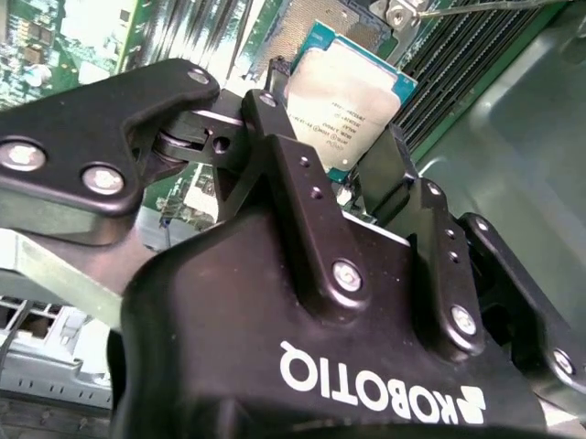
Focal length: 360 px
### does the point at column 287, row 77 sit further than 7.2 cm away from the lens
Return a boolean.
True

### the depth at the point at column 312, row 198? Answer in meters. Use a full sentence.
Relative to the camera, the point at column 312, row 198 sits at a depth of 0.086 m.

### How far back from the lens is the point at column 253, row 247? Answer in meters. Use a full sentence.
From where the picture was taken, the point at column 253, row 247 is about 0.077 m away.

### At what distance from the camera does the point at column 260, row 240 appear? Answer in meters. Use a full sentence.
From the lens, the point at column 260, row 240 is about 0.079 m away.

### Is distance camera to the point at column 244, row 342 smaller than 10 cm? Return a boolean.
True

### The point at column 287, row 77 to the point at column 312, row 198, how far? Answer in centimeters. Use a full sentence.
Taking depth into account, the point at column 287, row 77 and the point at column 312, row 198 are 7.8 cm apart.

